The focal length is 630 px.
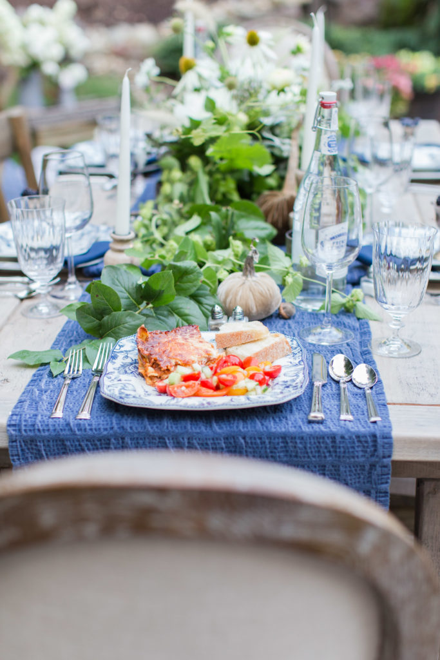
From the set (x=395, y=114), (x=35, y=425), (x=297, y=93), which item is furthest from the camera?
(x=395, y=114)

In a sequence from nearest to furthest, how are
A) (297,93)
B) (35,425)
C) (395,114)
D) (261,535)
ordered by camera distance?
(261,535), (35,425), (297,93), (395,114)

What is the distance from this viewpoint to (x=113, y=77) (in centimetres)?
793

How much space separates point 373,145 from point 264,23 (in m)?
2.02

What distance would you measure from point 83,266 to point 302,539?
3.40 feet

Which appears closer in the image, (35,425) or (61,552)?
(61,552)

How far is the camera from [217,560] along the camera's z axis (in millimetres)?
312

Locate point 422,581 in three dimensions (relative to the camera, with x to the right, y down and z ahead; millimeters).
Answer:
(111, 138, 346)

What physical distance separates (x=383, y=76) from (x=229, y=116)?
162 inches

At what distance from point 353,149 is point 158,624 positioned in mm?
1557

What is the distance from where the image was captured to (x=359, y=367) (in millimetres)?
842

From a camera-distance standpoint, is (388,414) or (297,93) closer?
(388,414)

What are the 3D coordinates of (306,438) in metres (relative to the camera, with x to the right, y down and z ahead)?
(0.10, 0.12, 0.71)

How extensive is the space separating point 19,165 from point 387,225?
397 centimetres

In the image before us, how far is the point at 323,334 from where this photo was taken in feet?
3.13

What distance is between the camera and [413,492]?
1.69m

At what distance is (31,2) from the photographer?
25.7 ft

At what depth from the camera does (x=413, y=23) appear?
808cm

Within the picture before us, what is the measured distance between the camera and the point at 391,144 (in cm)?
139

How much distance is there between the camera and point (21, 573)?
32 cm

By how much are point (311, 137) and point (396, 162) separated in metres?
0.30

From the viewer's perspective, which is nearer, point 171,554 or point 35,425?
point 171,554

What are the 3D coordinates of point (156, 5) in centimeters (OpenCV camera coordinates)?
(-86, -440, 853)
